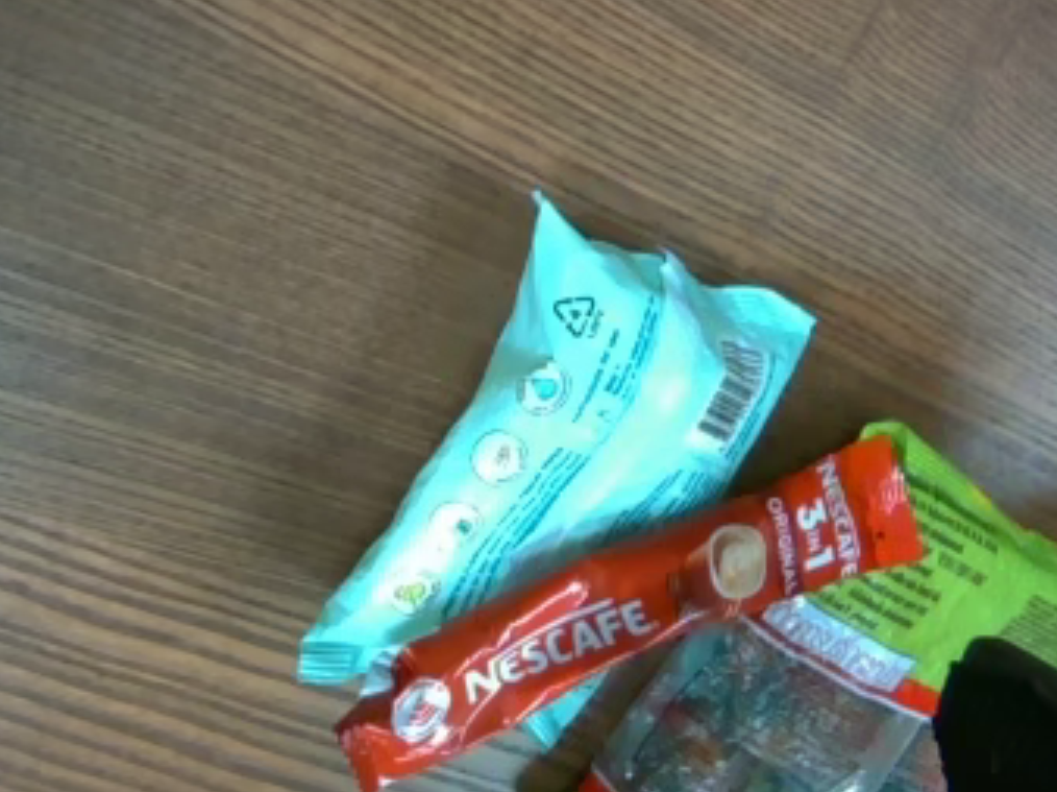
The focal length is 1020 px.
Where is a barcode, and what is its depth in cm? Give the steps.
Location: (736, 396)
Edge pixels: (718, 446), (746, 346)
Size in the image = √((746 − 718)² + (446 − 346)²) = 104 px
True size ≈ 2.4 cm
Depth = focal length × true size / size in the image = 1020 × 2.4 / 104 = 23.5 cm
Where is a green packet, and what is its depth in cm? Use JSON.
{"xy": [764, 790], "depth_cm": 28.7}
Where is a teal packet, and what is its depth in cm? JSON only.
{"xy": [598, 442], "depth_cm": 22.9}
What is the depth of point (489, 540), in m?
0.23
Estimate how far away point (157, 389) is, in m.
0.24
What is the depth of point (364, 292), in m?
0.24
